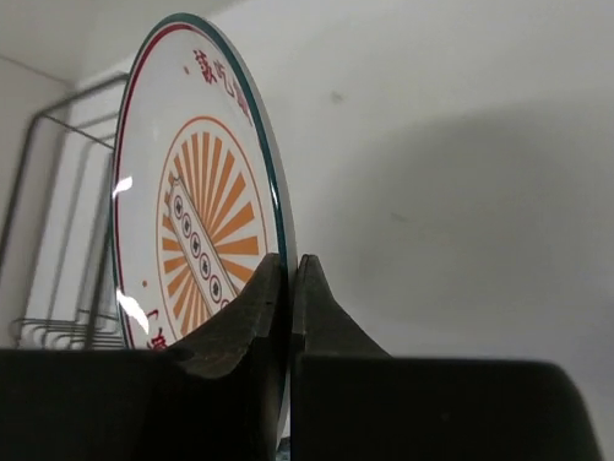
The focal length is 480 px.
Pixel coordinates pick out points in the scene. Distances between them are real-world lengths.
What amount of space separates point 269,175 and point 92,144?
2.159ft

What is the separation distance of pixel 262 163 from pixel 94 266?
521mm

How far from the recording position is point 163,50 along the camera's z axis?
206mm

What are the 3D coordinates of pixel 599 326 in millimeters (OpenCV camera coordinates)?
(145, 48, 238)

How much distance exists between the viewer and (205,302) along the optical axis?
214 mm

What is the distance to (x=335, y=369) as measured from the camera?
0.033 metres

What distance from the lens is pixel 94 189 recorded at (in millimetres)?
670

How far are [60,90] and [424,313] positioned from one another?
0.743 meters

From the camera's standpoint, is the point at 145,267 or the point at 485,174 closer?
the point at 145,267

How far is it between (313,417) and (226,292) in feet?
0.562

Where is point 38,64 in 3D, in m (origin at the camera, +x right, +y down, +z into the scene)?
(-0.423, -0.261, 0.740)

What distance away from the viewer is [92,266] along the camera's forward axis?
0.621 meters

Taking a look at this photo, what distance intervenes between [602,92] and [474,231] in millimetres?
103

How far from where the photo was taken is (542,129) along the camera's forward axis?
0.901 feet

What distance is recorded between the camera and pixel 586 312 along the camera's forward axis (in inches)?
9.56

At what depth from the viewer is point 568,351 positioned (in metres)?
0.245

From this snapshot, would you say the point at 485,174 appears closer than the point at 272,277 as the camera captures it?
No

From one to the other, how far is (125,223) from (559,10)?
0.935 ft

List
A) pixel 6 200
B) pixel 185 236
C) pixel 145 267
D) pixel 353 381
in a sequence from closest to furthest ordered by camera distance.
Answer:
1. pixel 353 381
2. pixel 185 236
3. pixel 145 267
4. pixel 6 200

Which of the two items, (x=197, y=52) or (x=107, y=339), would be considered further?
(x=107, y=339)

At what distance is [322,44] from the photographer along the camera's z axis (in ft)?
1.366

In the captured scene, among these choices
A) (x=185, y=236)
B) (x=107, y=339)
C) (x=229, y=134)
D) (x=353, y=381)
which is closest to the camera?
(x=353, y=381)

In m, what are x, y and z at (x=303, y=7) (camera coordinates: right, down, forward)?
(-0.004, -0.212, 0.445)
